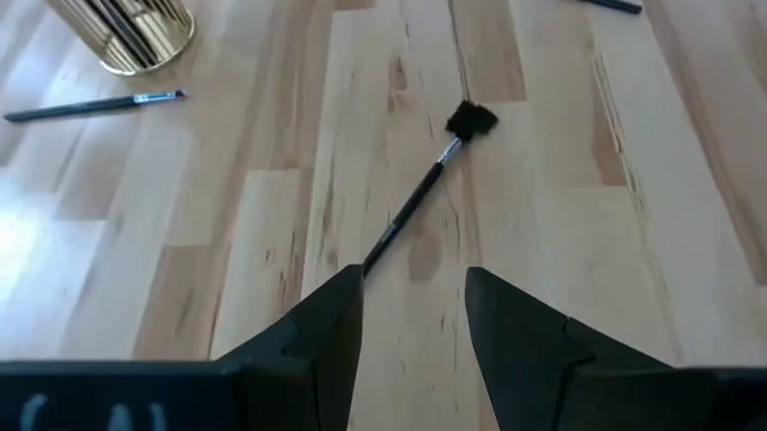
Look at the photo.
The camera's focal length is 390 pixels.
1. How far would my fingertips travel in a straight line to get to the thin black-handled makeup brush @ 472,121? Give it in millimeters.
156 mm
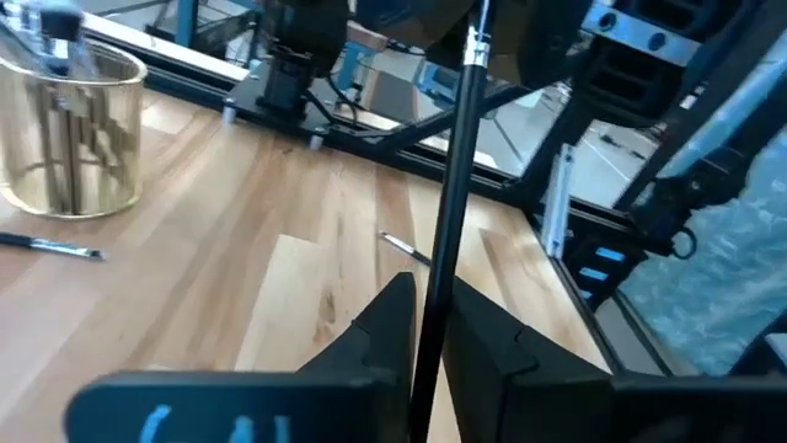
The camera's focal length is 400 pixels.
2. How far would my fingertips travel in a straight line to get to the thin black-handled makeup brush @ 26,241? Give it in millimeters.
279 mm
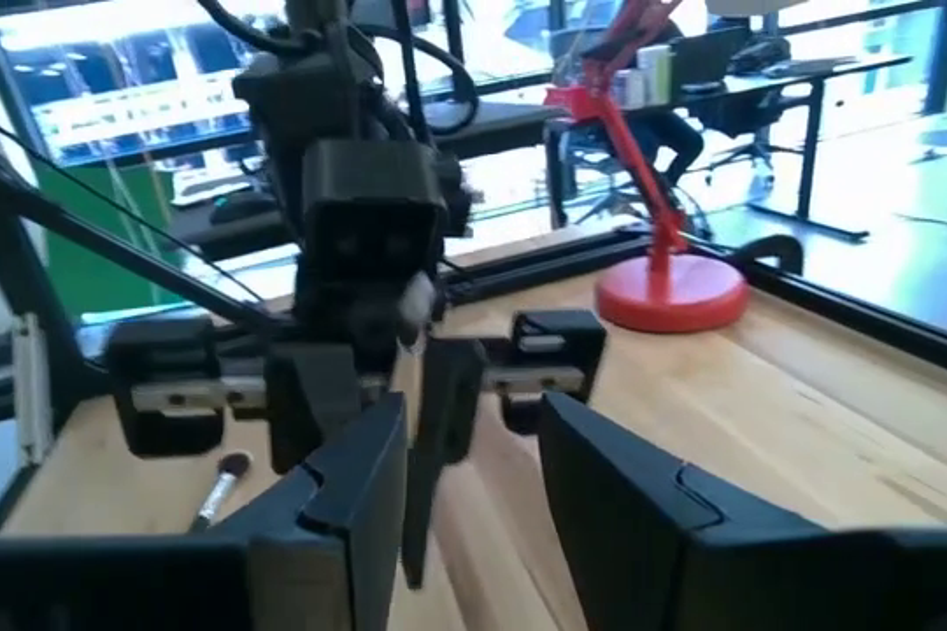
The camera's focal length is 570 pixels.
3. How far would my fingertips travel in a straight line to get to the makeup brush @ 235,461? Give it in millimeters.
396 mm
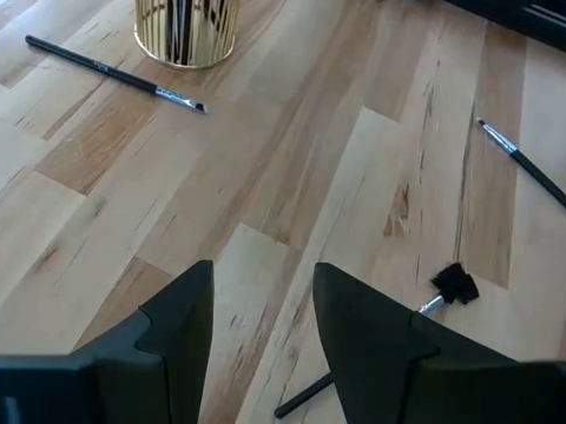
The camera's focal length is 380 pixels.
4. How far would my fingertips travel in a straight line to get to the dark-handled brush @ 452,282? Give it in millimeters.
184 mm
